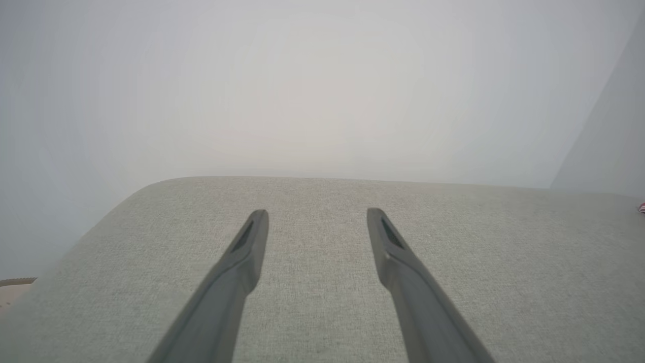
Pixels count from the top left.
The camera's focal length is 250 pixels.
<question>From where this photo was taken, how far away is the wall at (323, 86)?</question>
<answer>20.7 in</answer>
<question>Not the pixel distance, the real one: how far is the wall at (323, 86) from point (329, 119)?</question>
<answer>2.9 in</answer>
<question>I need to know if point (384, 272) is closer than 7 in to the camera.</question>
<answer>yes</answer>
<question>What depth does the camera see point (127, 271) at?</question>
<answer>9.8 in</answer>
